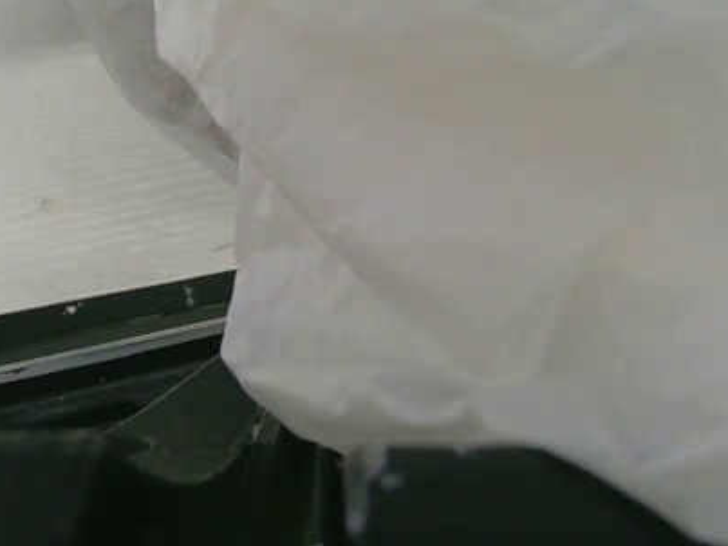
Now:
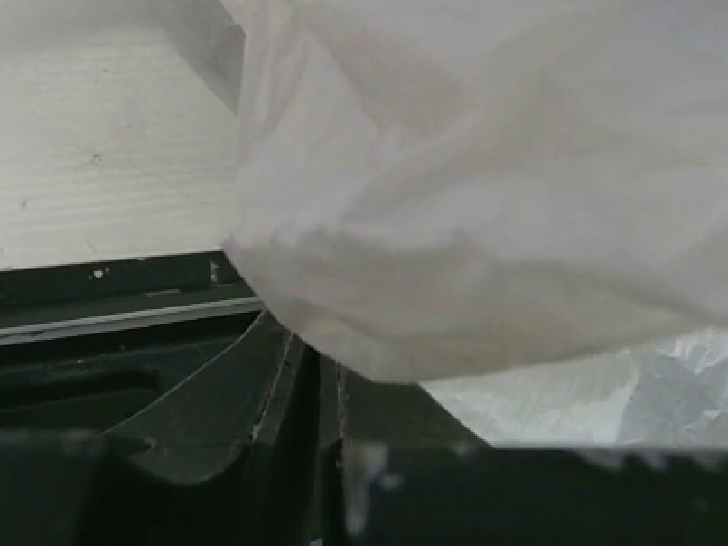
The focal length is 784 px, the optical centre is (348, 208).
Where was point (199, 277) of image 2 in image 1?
[175, 302]
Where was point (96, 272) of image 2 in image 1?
[69, 308]
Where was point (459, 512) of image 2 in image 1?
on the gripper
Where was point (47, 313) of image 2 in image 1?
[26, 352]
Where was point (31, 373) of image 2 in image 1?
[15, 412]
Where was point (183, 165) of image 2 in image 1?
[137, 201]
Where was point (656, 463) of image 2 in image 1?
on the gripper
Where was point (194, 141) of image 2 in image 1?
[145, 177]
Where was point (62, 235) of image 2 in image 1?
[24, 281]
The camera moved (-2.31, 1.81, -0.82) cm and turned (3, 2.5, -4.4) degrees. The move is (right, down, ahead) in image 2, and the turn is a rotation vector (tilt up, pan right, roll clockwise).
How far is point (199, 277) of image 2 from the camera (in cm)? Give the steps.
Same point in image 1: (175, 302)
Lens distortion: small
With the camera's turn undone = (175, 302) rotated by (-3, -2.5, 4.4) degrees = (129, 330)
Parallax in x = 129 - 199 = -70 px
Pixels from centre = 129 - 348 = -219 px
Depth = (focal length * move right - pixels from centre * move ahead) / parallax = (784 * (-2.31) - (-219) * (-0.82)) / (-70) = (-1811.04 - 179.58) / (-70) = -1990.62 / (-70) = 28.4 cm
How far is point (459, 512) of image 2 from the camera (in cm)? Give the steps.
Same point in image 1: it moves with the camera, so can't triangulate
Estimated depth ~ 3.1 cm
